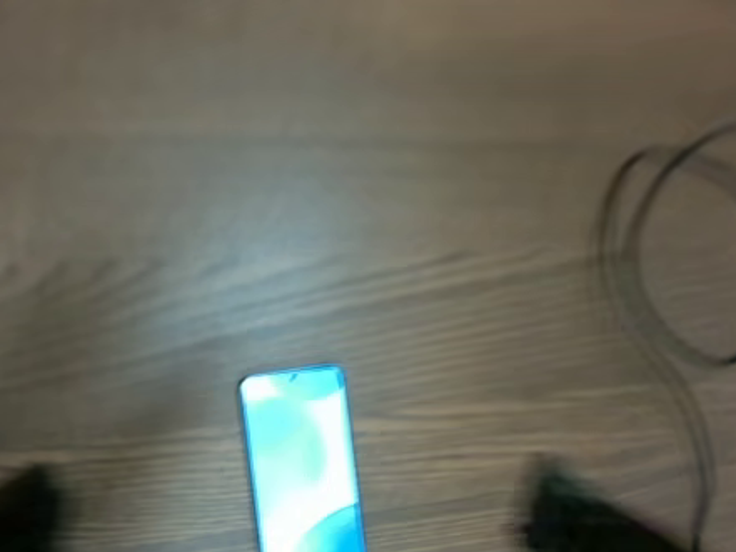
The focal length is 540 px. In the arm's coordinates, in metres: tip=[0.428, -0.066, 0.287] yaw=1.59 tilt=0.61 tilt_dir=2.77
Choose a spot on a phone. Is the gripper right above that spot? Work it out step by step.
Phone: pixel (294, 401)
Going straight down, the gripper lands at: (190, 391)
Gap right in the picture ≈ 0.071 m
Gap up in the picture ≈ -0.006 m
Picture right, in the arm's axes = (cos(yaw), sin(yaw)) = (cos(1.59), sin(1.59)) = (-0.019, 1.000)
Picture up, in the arm's axes = (-sin(yaw), cos(yaw)) = (-1.000, -0.019)
Move = gap right × picture right + gap up × picture up = 0.071 × (-0.019, 1.000) + (-0.006) × (-1.000, -0.019) = (0.005, 0.071) m
New position = tip + move = (0.428, -0.066) + (0.005, 0.071) = (0.433, 0.005) m
Distance to move = √(0.005² + 0.071²) = 0.071 m
Lined up (within 0.02 m)? 0.071 ≥ 0.02, so no
